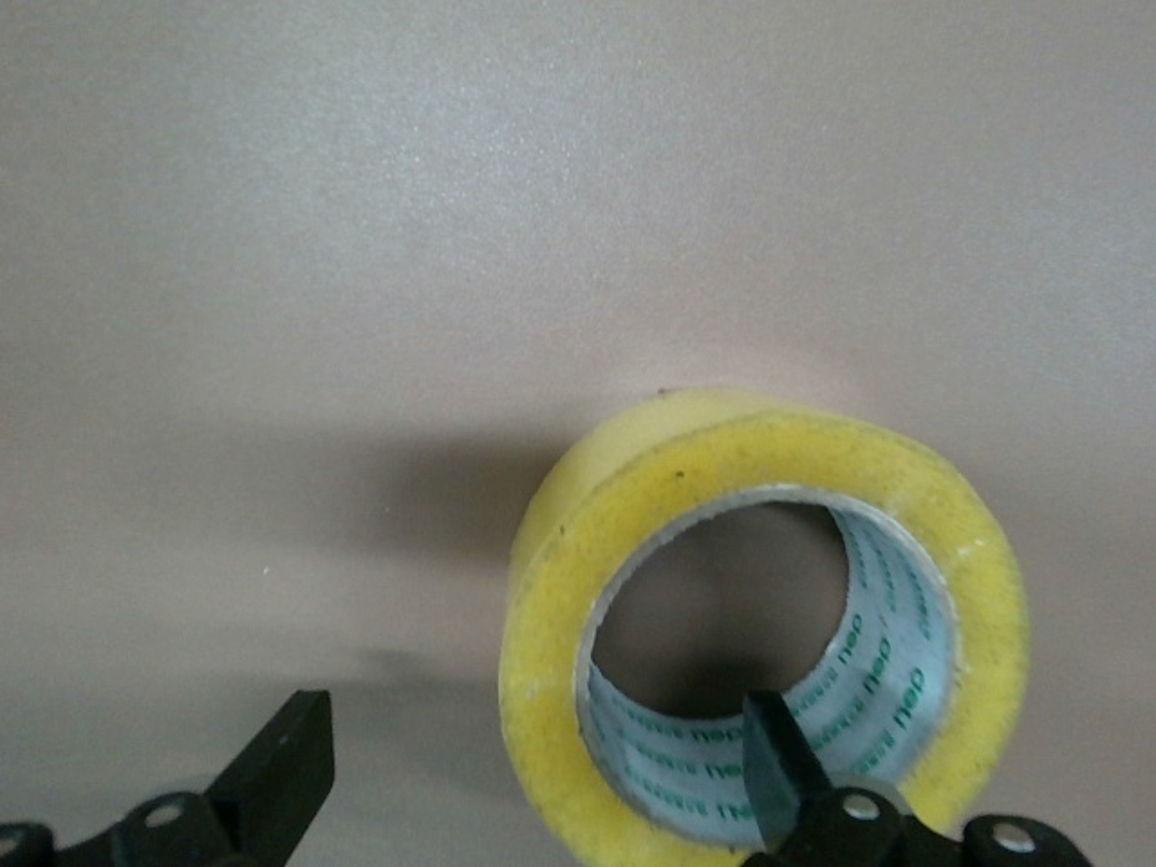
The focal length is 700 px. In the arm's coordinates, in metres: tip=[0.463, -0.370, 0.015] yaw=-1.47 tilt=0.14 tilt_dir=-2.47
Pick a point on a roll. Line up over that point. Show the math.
Roll: at (909, 699)
Going straight down, the gripper lands at: (539, 706)
Error right in the picture: about 0.083 m
Error up in the picture: about 0.004 m
Picture right, in the arm's axes = (cos(yaw), sin(yaw)) = (cos(-1.47), sin(-1.47)) = (0.101, -0.995)
Picture up, in the arm's axes = (-sin(yaw), cos(yaw)) = (0.995, 0.101)
Move = error right * picture right + error up * picture up = 0.083 * (0.101, -0.995) + 0.004 * (0.995, 0.101) = (0.012, -0.082) m
Target = tip + move = (0.463, -0.370) + (0.012, -0.082) = (0.475, -0.452) m
Distance to move = sqrt(0.012^2 + (-0.082)^2) = 0.083 m
Lined up to begin with (within 0.02 m)? 0.083 >= 0.02, so no
